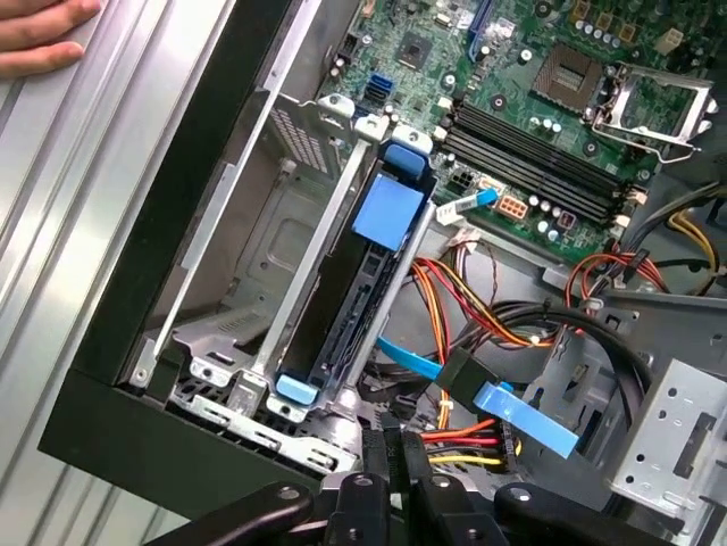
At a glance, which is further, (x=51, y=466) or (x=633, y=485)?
(x=51, y=466)

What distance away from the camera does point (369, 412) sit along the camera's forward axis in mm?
262

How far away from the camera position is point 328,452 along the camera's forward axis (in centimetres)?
17.9

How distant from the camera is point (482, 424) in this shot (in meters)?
0.175

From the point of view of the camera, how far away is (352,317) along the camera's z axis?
0.636ft

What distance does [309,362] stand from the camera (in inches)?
7.61

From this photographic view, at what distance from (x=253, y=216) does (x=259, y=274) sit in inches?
1.85

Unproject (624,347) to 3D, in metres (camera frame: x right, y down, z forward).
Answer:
(0.145, 0.038, 0.248)

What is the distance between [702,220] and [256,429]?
358 millimetres

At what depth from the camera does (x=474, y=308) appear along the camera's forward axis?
27.4 centimetres

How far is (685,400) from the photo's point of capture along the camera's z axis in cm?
18.5

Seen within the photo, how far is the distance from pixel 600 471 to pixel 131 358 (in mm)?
246

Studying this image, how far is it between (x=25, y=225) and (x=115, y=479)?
0.265 meters

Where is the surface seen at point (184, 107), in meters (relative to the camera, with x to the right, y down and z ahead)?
(-0.138, -0.132, 0.344)

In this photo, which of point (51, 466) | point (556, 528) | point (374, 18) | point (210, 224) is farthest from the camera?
point (51, 466)

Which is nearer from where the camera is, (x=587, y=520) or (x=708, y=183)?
(x=587, y=520)

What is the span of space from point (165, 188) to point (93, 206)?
0.221m

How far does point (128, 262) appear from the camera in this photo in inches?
6.72

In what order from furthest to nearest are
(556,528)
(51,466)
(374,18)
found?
(51,466) → (374,18) → (556,528)

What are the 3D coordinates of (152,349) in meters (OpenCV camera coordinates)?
(-0.084, 0.028, 0.178)

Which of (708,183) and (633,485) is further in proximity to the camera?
(708,183)

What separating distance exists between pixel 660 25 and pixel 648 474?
1.039ft

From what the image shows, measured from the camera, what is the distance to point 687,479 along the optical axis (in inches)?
7.33
